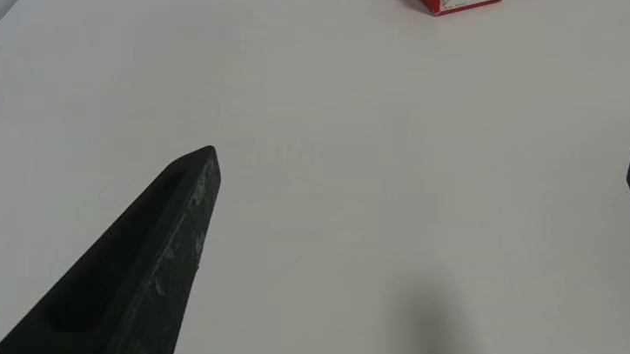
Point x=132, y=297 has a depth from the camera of 83 millimeters.
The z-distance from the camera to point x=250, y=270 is 267 millimeters.
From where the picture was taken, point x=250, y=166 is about 314 millimeters away.
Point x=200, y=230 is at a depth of 117 millimeters.
